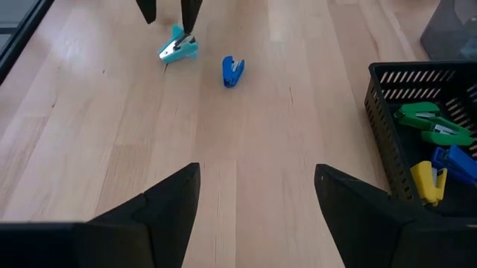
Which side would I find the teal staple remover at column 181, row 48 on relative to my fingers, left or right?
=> I'd say left.
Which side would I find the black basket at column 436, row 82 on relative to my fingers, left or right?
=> I'd say right.
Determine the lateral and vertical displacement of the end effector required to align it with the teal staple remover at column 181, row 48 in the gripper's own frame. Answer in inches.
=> It's 3.4 in to the left and 1.9 in up in the gripper's frame.
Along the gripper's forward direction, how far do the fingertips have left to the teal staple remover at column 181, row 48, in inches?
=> About 9.5 in.
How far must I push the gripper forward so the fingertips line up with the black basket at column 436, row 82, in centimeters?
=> 16.4 cm along the approach axis.
